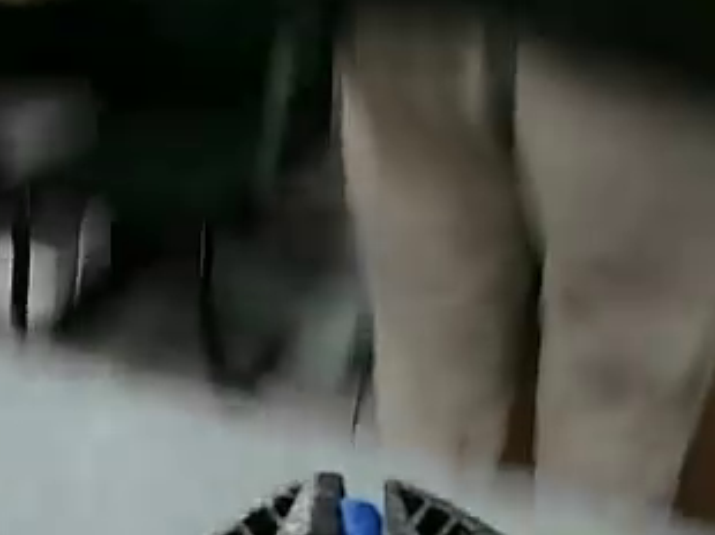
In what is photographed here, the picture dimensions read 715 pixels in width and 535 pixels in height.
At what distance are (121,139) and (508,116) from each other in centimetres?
124.5

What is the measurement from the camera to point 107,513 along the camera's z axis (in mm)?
614

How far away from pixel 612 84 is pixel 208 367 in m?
1.279

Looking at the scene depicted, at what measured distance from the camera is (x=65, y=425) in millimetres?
698

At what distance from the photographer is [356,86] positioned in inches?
31.25

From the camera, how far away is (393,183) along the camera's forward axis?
2.678ft

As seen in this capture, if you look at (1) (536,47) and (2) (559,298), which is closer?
(1) (536,47)

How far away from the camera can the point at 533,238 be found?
2.722 ft

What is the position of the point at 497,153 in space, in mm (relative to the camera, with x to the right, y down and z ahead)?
(103, -84, 777)

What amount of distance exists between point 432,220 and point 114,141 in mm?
1160

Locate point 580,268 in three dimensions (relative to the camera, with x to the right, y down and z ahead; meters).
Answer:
(0.163, 0.001, 0.761)

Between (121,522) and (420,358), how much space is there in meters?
0.356

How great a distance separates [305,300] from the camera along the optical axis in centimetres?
207.5

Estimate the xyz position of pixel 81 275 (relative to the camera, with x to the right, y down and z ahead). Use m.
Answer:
(-0.542, 0.017, 2.090)

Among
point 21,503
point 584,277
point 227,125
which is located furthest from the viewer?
point 227,125

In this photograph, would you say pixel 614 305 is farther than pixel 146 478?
Yes

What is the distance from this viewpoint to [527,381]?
3.038ft

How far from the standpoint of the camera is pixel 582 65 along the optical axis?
26.26 inches

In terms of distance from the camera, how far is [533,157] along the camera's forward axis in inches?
28.83

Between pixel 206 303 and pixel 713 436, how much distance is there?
3.679ft

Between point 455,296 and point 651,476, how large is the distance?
0.724 feet

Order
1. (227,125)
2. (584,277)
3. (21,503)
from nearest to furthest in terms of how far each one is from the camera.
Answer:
(21,503)
(584,277)
(227,125)

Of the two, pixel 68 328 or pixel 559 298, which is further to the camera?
pixel 68 328
